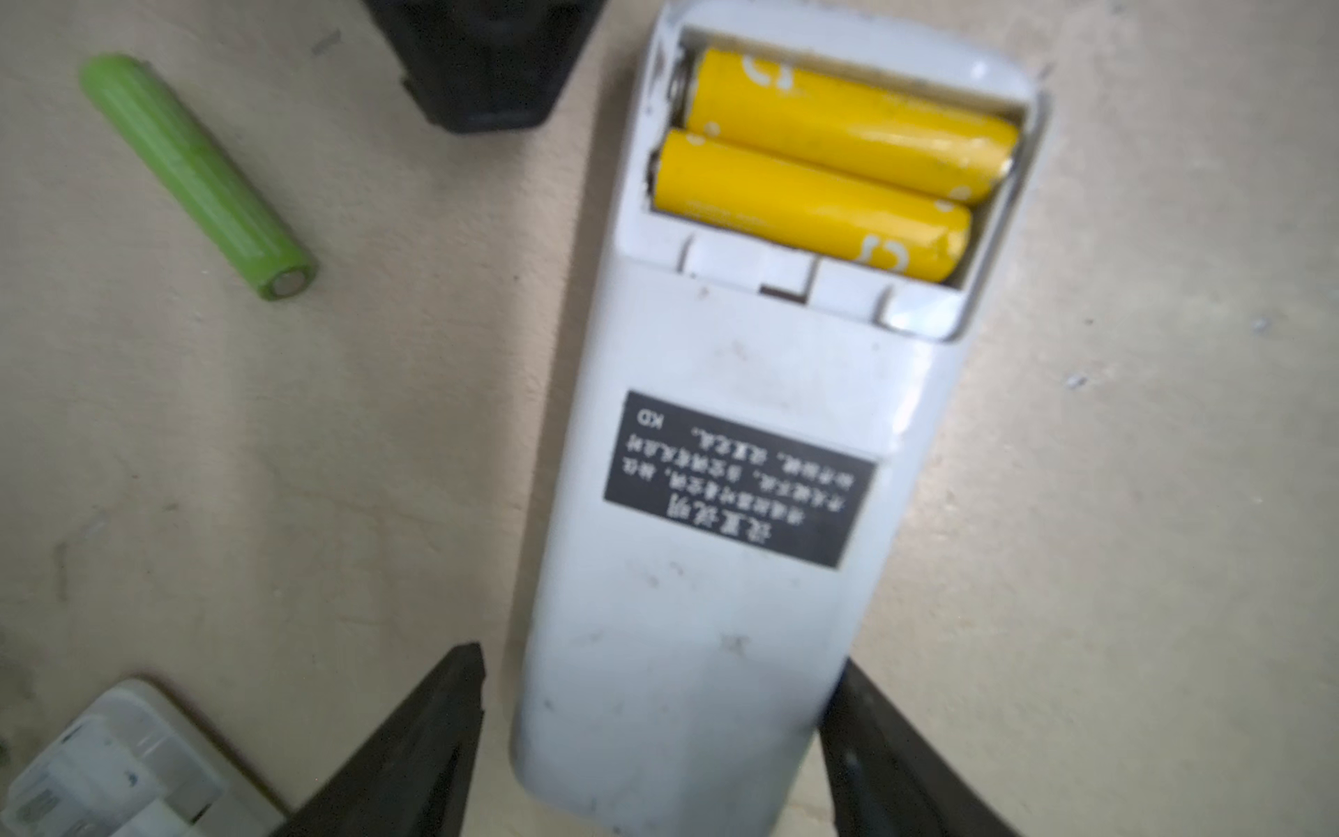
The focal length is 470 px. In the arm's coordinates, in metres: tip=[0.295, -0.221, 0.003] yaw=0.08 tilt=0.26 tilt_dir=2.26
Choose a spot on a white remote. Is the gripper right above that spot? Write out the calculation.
White remote: at (724, 579)
Where the gripper would land: (639, 675)
Gap right in the picture ~ 0.016 m
Gap up in the picture ~ 0.031 m
Picture right, in the arm's axes = (cos(yaw), sin(yaw)) = (cos(0.08), sin(0.08)) = (0.997, 0.080)
Picture up, in the arm's axes = (-sin(yaw), cos(yaw)) = (-0.080, 0.997)
Move = gap right * picture right + gap up * picture up = 0.016 * (0.997, 0.080) + 0.031 * (-0.080, 0.997) = (0.013, 0.032) m
New position = tip + move = (0.295, -0.221) + (0.013, 0.032) = (0.308, -0.189) m
Distance to move = sqrt(0.013**2 + 0.032**2) = 0.035 m
Lined up (within 0.02 m)? 0.035 >= 0.02, so no
